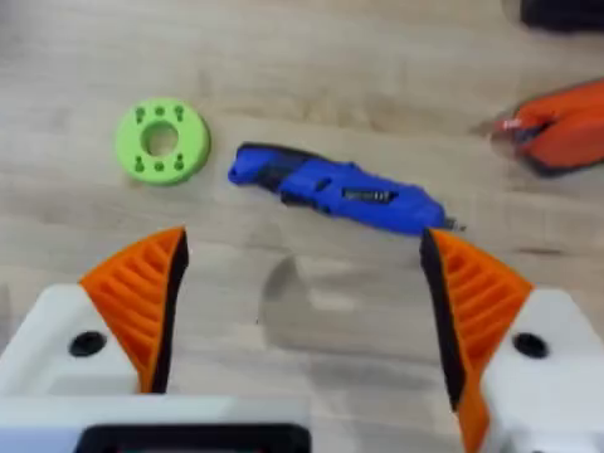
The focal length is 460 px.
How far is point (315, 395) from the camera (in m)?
0.43
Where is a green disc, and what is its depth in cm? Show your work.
Pixel: (162, 112)
Edges: (116, 141), (209, 141)
Apparent span = 209 - 116 = 93 px
Actual span ≈ 9.1 cm
Depth = focal length * actual span / apparent span = 460 * 9.1 / 93 = 45.0 cm
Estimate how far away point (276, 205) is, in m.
0.46
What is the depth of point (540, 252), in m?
0.45
